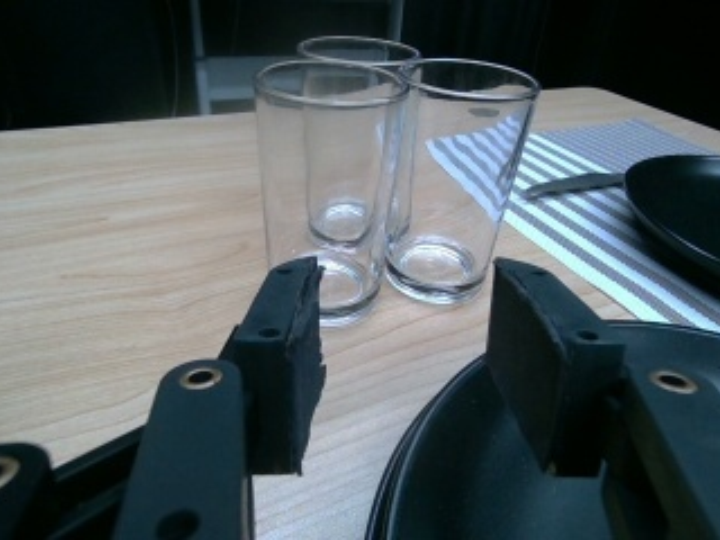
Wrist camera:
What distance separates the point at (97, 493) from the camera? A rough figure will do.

About 6 cm.

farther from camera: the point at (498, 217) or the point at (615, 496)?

The point at (498, 217).

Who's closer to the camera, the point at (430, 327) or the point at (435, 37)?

The point at (430, 327).

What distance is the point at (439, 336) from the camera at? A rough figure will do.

About 24 cm.

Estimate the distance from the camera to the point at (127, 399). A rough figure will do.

About 20 cm.

